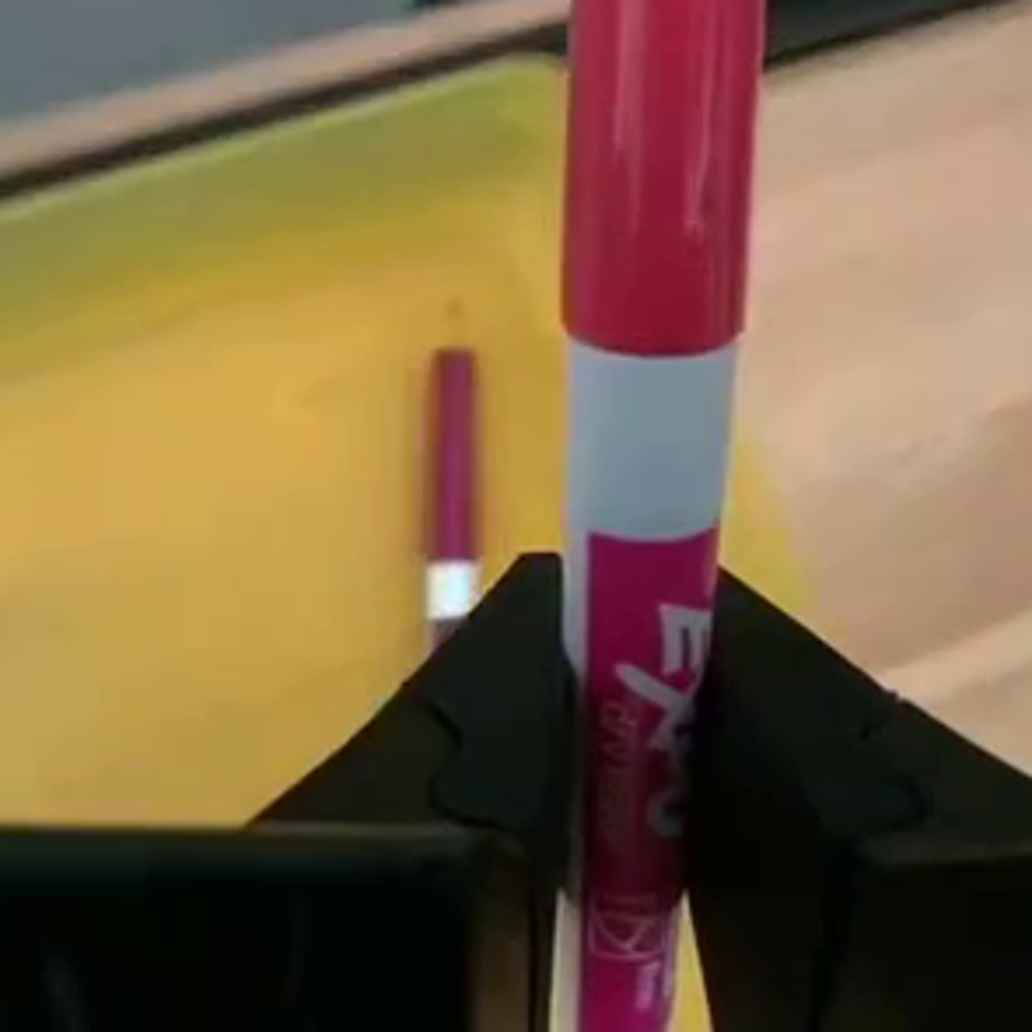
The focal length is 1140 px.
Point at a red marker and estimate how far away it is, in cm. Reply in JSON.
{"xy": [666, 190], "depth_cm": 6.7}
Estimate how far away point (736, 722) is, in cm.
7.4
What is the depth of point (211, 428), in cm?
24.0
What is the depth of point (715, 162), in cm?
6.8
